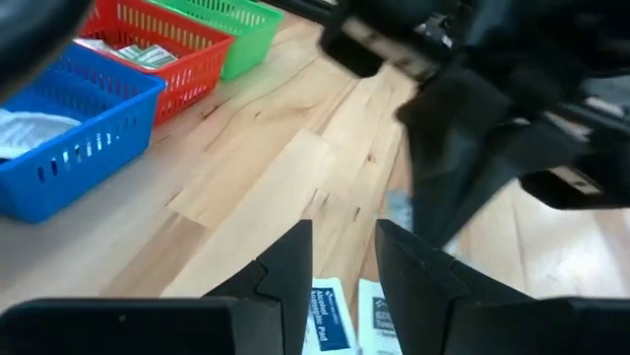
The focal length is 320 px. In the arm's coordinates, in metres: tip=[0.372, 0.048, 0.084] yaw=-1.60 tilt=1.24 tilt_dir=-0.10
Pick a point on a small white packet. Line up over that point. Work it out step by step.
Small white packet: at (377, 333)
Going straight down, the gripper lands at: (300, 351)
Error right in the image ≈ 0.044 m
Error up in the image ≈ 0.013 m
Image right, in the arm's axes = (cos(yaw), sin(yaw)) = (cos(-1.60), sin(-1.60)) = (-0.029, -1.000)
Image up, in the arm's axes = (-sin(yaw), cos(yaw)) = (1.000, -0.029)
Move = error right × image right + error up × image up = 0.044 × (-0.029, -1.000) + 0.013 × (1.000, -0.029) = (0.012, -0.044) m
Target = tip + move = (0.372, 0.048) + (0.012, -0.044) = (0.384, 0.004) m
Distance to move = √(0.012² + (-0.044)²) = 0.046 m
Lined up before moving (within 0.02 m)? 0.046 ≥ 0.02, so no
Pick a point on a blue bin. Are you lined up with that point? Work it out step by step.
Blue bin: at (89, 89)
Going straight down, the gripper lands at: (300, 351)
Error right in the image ≈ -0.177 m
Error up in the image ≈ 0.152 m
Image right, in the arm's axes = (cos(yaw), sin(yaw)) = (cos(-1.60), sin(-1.60)) = (-0.029, -1.000)
Image up, in the arm's axes = (-sin(yaw), cos(yaw)) = (1.000, -0.029)
Move = error right × image right + error up × image up = -0.177 × (-0.029, -1.000) + 0.152 × (1.000, -0.029) = (0.157, 0.173) m
Target = tip + move = (0.372, 0.048) + (0.157, 0.173) = (0.529, 0.221) m
Distance to move = √(0.157² + 0.173²) = 0.234 m
Lined up (within 0.02 m)? 0.234 ≥ 0.02, so no
